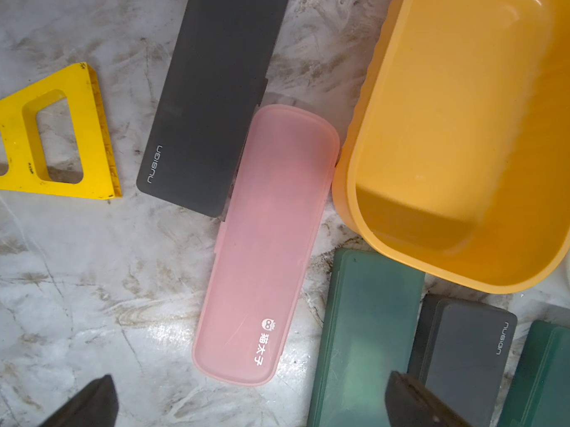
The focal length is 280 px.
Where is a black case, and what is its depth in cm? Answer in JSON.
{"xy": [215, 88], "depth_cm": 20.7}
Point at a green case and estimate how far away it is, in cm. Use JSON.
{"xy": [362, 353], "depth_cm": 23.3}
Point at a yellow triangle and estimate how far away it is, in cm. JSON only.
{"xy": [37, 136], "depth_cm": 22.1}
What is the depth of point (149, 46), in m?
0.225
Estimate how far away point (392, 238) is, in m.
0.244
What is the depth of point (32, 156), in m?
0.212
